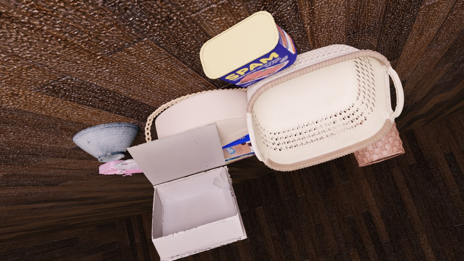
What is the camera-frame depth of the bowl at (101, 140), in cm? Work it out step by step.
Edges: (72, 139), (139, 128)
Physical span parallel to the image plane ≈ 14.5 cm
Apparent span = √((139 − 72)² + (139 − 128)²) = 68 px
Focal length ≈ 330 px
Distance = focal length × physical span ÷ apparent span = 330 × 14.5 ÷ 68 = 70.4 cm
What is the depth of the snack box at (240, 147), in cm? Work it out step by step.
Edges: (223, 153), (252, 144)
Physical span parallel to the image plane ≈ 8.8 cm
Apparent span = √((252 − 223)² + (153 − 144)²) = 30 px
Distance = focal length × physical span ÷ apparent span = 330 × 8.8 ÷ 30 = 96.8 cm
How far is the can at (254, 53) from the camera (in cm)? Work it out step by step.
Edges: (207, 77), (285, 31)
Physical span parallel to the image plane ≈ 13.0 cm
Apparent span = √((285 − 207)² + (77 − 31)²) = 91 px
Distance = focal length × physical span ÷ apparent span = 330 × 13.0 ÷ 91 = 47.1 cm
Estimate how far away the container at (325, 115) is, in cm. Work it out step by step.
Edges: (246, 107), (402, 107)
Physical span parallel to the image plane ≈ 27.2 cm
Apparent span = 402 − 246 = 156 px
Distance = focal length × physical span ÷ apparent span = 330 × 27.2 ÷ 156 = 57.5 cm
